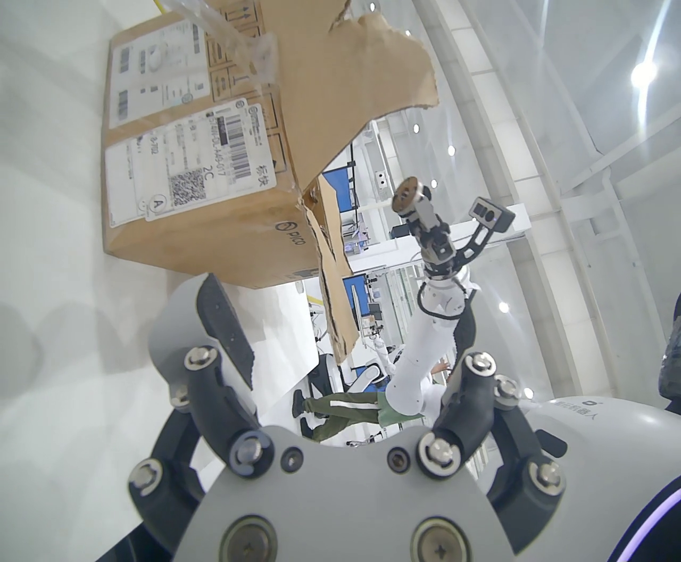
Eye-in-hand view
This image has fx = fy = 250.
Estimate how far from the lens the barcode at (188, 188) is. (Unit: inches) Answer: Roughly 7.5 inches.
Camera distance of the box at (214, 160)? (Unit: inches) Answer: Roughly 7.5 inches.
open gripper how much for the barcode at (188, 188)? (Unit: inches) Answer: Roughly 1.1 inches.
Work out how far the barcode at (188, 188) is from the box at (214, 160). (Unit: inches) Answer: Roughly 1.1 inches.
